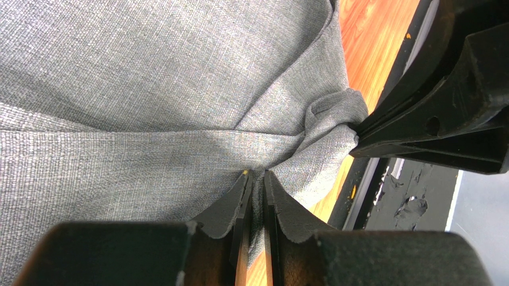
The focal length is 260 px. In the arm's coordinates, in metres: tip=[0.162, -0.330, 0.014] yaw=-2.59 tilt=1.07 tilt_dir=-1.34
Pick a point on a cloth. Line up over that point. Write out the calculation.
Cloth: pixel (167, 94)
Spot straight below the gripper: (250, 178)
Error right in the picture ≈ -0.050 m
Error up in the picture ≈ 0.044 m
Picture right, in the arm's axes = (cos(yaw), sin(yaw)) = (cos(-2.59), sin(-2.59)) = (-0.852, -0.524)
Picture up, in the arm's axes = (-sin(yaw), cos(yaw)) = (0.524, -0.852)
Move = error right × picture right + error up × picture up = -0.050 × (-0.852, -0.524) + 0.044 × (0.524, -0.852) = (0.066, -0.011) m
Goal = tip + move = (0.162, -0.330) + (0.066, -0.011) = (0.228, -0.341) m
Length of the move = √(0.066² + (-0.011)²) = 0.067 m
Lined up before moving (within 0.02 m)? 0.067 ≥ 0.02, so no
